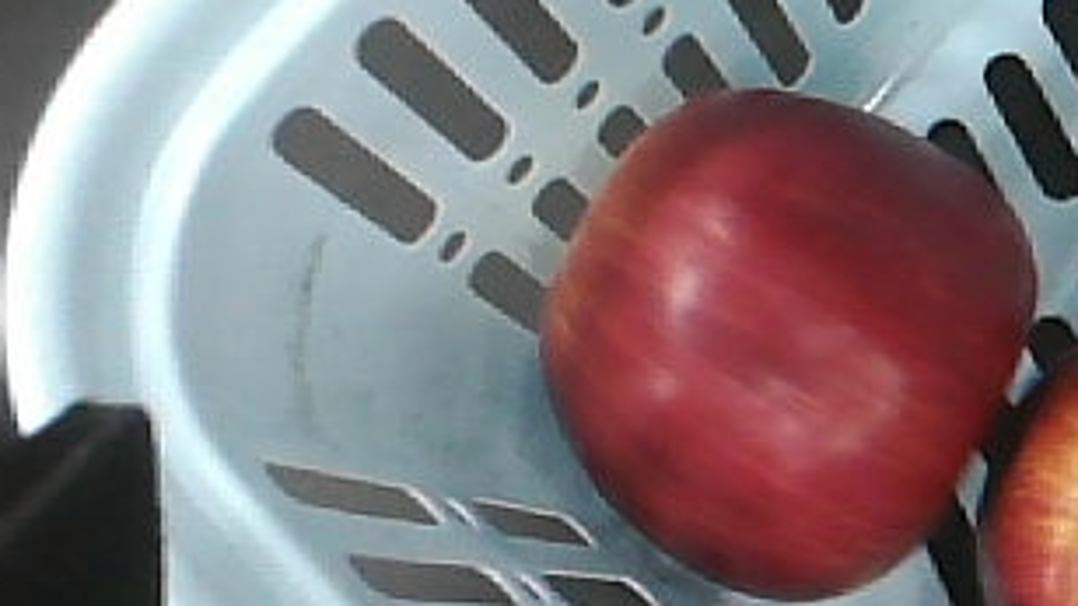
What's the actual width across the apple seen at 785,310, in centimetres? 7.1
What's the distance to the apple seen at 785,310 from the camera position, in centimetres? 26.8
